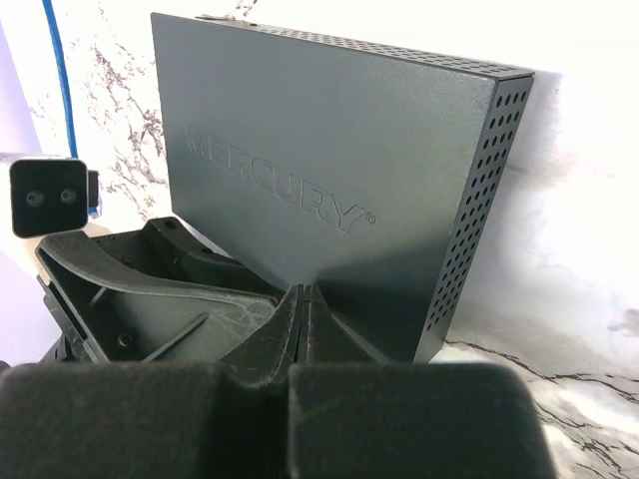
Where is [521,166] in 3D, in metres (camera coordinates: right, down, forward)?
(0.056, -0.021, 0.108)

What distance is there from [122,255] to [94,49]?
0.177m

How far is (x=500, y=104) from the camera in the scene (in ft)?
0.286

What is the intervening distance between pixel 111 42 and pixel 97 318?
194mm

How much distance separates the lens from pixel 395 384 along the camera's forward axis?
3.3cm

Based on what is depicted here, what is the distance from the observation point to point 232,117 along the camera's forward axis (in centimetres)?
14.9

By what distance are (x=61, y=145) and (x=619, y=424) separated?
521 millimetres

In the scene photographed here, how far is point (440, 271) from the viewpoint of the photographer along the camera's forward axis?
10.8cm

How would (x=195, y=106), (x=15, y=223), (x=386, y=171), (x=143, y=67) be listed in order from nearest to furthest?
(x=386, y=171)
(x=195, y=106)
(x=15, y=223)
(x=143, y=67)

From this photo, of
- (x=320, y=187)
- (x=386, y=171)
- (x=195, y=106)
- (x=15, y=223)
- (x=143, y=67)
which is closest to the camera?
(x=386, y=171)

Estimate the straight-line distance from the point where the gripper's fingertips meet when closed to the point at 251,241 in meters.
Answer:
0.038

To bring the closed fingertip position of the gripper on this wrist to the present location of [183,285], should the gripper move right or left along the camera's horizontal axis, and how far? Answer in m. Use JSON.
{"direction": "left", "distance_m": 0.055}

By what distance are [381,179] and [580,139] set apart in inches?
1.98

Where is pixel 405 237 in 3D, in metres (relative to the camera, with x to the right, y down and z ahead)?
(0.024, -0.001, 0.111)

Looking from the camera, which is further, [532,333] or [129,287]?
[129,287]

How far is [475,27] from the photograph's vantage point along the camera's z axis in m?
0.105

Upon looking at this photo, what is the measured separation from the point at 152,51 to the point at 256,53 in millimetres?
136

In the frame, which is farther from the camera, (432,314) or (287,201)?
(287,201)

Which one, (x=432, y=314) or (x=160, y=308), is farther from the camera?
(x=160, y=308)

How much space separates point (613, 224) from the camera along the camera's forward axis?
0.098 metres

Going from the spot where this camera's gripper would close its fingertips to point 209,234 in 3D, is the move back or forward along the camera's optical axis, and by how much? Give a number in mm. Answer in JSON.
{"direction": "forward", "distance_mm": 48}

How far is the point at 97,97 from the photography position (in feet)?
1.023

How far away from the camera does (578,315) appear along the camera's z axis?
111mm

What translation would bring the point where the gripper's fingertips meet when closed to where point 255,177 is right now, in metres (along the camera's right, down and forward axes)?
(-0.020, -0.045, 0.003)

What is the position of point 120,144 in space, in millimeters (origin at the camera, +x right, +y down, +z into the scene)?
(-160, -77, 309)

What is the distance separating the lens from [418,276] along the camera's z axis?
113mm

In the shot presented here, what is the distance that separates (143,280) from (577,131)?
0.169 metres
